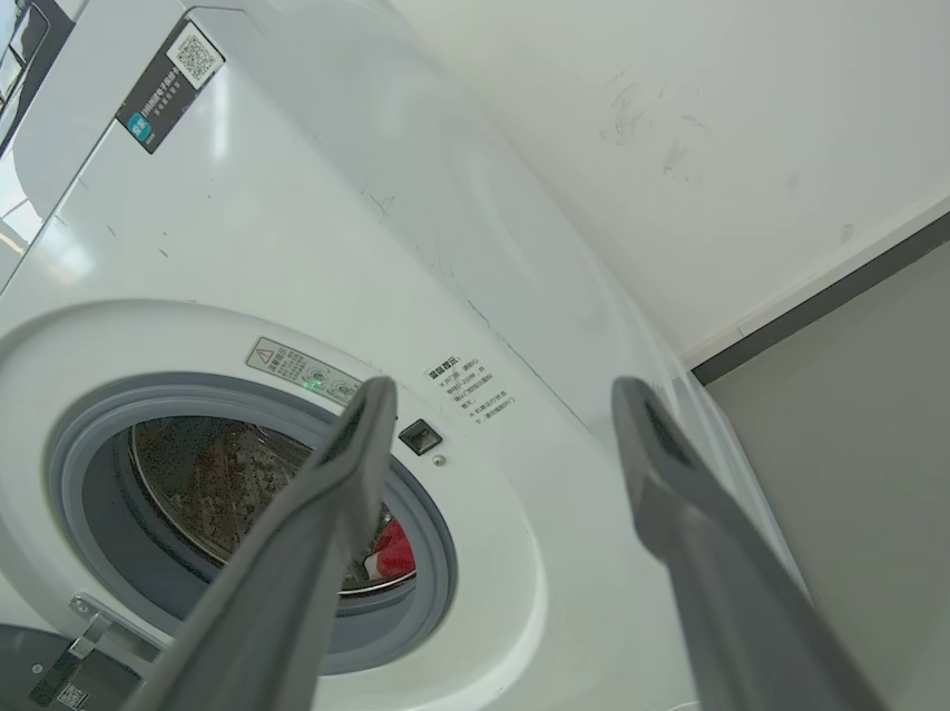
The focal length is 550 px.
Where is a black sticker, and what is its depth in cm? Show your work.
Pixel: (169, 79)
Endpoints: (146, 68), (190, 102)
Size in the image = √((190 - 146)² + (102 - 68)²) = 56 px
True size ≈ 2.7 cm
Distance from the camera = focal length · true size / size in the image = 550 · 2.7 / 56 = 26.5 cm
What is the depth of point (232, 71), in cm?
25.9
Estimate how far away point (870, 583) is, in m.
0.585
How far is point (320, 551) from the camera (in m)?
0.076
